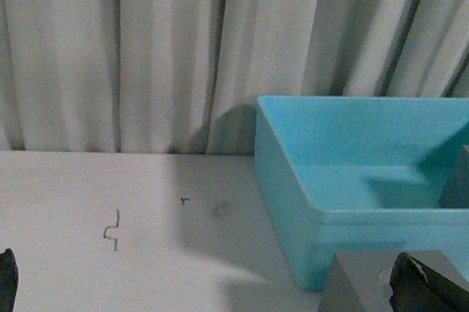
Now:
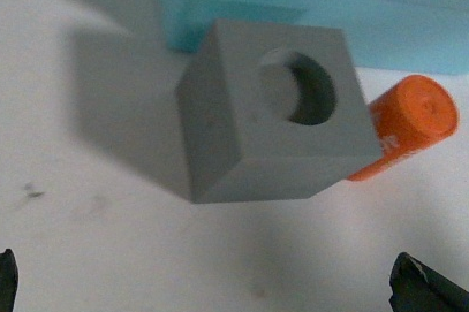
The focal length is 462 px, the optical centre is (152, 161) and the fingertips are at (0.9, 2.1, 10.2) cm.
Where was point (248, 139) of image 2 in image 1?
out of view
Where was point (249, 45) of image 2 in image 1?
[369, 267]
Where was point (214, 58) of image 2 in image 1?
[343, 281]
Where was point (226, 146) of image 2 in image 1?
out of view
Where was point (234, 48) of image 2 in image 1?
[356, 271]
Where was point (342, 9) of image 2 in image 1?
[437, 237]
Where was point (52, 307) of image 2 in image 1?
out of view
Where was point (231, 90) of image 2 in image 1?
[363, 300]
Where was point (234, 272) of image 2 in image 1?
out of view
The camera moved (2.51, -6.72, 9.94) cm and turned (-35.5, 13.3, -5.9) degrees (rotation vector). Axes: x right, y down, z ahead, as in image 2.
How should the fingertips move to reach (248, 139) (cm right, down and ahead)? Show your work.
Same point in image 1: out of view, so can't triangulate
Depth ≈ 23.5 cm
Right of the camera = (x - centre x) · depth / focal length = (248 - 152) · 23.5 / 462 = 4.9 cm
Down from the camera = (y - centre y) · depth / focal length = (139 - 161) · 23.5 / 462 = -1.1 cm
From the fingertips = (right, down, depth) - fingertips = (4.9, -1.1, 23.5) - (0.9, 2.1, 10.2) = (4.0, -3.2, 13.3) cm
Is that point where the fingertips would close? no
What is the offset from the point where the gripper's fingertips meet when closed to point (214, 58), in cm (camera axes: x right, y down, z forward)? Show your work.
Same point in image 1: (343, 281)
Lens distortion: small
Corrected for the turn = (343, 281) rotated by (35.5, -13.3, 5.9) degrees = (229, -1)
Shift in y = -1 - 58 = -59 px
Pixels from centre = -1 - 161 = -162 px
Depth = (focal length · move down - pixels from centre · move ahead) / shift = (462 · (-6.72) - (-162) · 9.94) / (-59) = (-3104.64 - (-1610.28)) / (-59) = -1494.36 / (-59) = 25.3 cm
Right of the camera = (x - centre x) · depth / focal length = (214 - 152) · 25.3 / 462 = 3.4 cm
Down from the camera = (y - centre y) · depth / focal length = (58 - 161) · 25.3 / 462 = -5.6 cm
From the fingertips = (right, down, depth) - fingertips = (3.4, -5.6, 25.3) - (0.9, 2.1, 10.2) = (2.5, -7.7, 15.1) cm
Is that point where the fingertips would close? no
